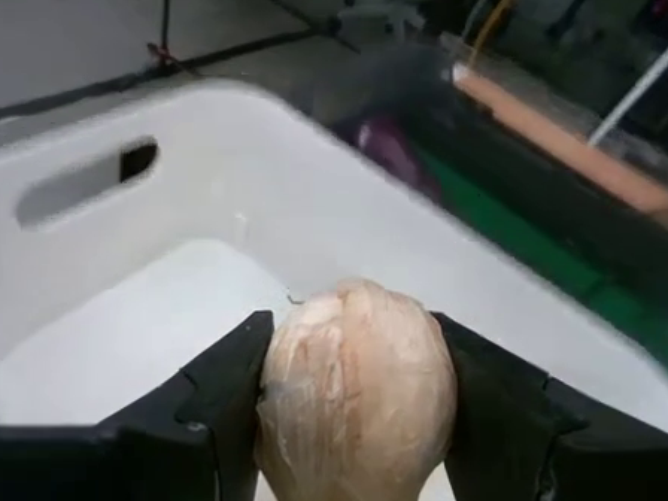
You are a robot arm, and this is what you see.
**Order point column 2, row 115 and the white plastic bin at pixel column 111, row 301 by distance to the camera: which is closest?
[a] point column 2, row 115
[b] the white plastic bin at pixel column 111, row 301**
b

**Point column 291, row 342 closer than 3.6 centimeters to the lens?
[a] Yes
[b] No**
b

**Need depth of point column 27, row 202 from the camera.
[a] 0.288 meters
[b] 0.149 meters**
b

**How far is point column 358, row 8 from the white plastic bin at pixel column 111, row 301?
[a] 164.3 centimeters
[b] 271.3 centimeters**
b

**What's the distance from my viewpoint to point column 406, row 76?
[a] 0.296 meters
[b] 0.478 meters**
a

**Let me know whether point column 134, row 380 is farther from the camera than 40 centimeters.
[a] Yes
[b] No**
b

